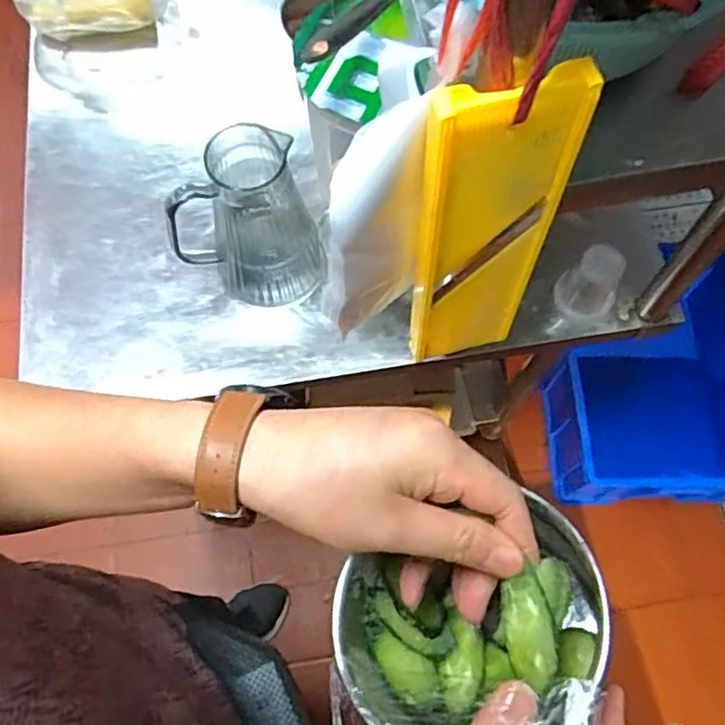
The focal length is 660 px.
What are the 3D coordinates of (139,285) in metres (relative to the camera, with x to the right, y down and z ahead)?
(-0.272, -0.093, 0.802)

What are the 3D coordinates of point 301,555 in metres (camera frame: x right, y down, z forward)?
(-0.133, 0.418, 1.427)

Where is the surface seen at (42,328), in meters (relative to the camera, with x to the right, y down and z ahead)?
(-0.385, -0.040, 0.793)

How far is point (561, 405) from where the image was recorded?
4.456ft

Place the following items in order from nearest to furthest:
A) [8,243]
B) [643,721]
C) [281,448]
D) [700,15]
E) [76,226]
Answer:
[281,448], [700,15], [76,226], [643,721], [8,243]

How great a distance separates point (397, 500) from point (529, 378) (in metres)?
0.904

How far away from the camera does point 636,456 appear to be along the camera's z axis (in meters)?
1.412

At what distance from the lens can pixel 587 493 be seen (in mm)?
1330

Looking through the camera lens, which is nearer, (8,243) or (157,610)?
(157,610)

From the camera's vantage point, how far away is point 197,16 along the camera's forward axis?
0.998 m

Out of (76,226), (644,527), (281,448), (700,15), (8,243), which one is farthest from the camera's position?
(8,243)

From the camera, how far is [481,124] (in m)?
0.397

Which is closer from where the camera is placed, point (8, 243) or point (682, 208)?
point (682, 208)

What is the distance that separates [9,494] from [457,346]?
17.63 inches

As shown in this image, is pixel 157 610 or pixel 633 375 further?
pixel 633 375

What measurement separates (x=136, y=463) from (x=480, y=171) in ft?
0.939

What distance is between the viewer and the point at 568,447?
1347mm

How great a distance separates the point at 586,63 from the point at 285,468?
0.946 ft

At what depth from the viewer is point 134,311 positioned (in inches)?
31.13

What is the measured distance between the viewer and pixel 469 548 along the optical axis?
0.308 metres

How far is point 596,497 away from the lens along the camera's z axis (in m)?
1.334

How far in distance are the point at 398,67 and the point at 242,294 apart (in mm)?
380

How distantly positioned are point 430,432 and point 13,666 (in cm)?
19.8
